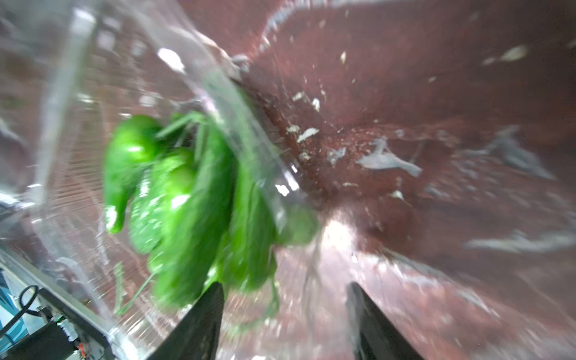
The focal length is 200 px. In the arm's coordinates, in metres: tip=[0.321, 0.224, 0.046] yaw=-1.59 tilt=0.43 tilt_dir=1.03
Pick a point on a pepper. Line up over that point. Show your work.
Pepper: at (133, 150)
Spot straight below the gripper: (304, 250)
Error right in the picture: about -0.084 m
Error up in the picture: about 0.058 m
Picture right, in the arm's axes = (cos(yaw), sin(yaw)) = (cos(-1.59), sin(-1.59)) = (-0.019, -1.000)
Picture up, in the arm's axes = (-sin(yaw), cos(yaw)) = (1.000, -0.019)
Move = error right * picture right + error up * picture up = -0.084 * (-0.019, -1.000) + 0.058 * (1.000, -0.019) = (0.060, 0.083) m
New position = tip + move = (0.321, 0.224) + (0.060, 0.083) = (0.381, 0.307) m
Length of the move = sqrt(0.060^2 + 0.083^2) = 0.102 m
Lined up before moving (within 0.02 m)? 0.102 >= 0.02, so no
